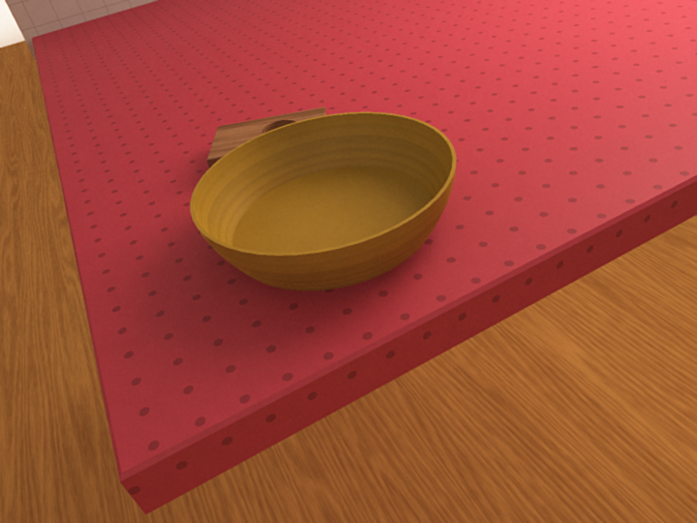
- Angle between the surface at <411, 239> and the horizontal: 69 deg
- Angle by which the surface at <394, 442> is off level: 0 deg
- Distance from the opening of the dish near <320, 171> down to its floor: 32 millimeters
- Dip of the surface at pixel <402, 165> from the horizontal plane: 61 deg
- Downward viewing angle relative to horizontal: 38 deg
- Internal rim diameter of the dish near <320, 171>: 144 millimeters
